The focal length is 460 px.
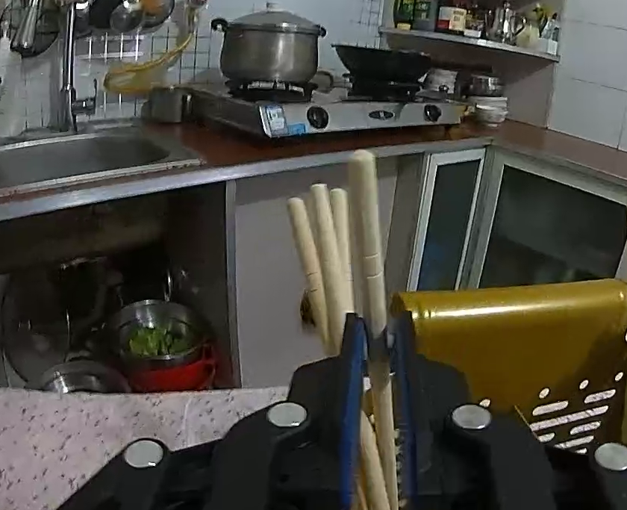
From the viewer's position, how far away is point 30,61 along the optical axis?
929 mm

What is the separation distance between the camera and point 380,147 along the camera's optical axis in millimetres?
1031

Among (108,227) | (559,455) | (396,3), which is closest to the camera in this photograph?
(559,455)

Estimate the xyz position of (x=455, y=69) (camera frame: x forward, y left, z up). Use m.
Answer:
(1.737, -0.578, 0.766)

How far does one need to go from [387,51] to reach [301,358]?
876mm

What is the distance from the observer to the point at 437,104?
1230 millimetres

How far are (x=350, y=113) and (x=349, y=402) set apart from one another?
3.329ft

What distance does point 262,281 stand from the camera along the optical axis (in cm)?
103.2

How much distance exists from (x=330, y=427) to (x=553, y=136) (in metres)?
1.764

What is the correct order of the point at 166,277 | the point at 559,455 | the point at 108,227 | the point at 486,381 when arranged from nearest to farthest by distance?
the point at 559,455 < the point at 486,381 < the point at 108,227 < the point at 166,277

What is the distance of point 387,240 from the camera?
1.328 meters

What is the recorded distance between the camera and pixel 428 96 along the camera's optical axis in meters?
1.433

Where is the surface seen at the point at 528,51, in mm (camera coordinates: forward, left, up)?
(1459, -787, 755)

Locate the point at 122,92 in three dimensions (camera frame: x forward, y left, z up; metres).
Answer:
(1.096, 0.519, 0.413)

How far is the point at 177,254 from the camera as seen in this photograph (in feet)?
3.619

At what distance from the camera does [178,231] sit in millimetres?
1047

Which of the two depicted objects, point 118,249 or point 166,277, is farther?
point 166,277

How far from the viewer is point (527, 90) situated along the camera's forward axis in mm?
1704

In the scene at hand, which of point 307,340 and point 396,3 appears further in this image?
point 396,3

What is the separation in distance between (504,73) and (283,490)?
2059 millimetres

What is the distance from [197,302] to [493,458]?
107.5 cm

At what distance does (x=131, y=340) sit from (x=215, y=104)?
58.3 cm
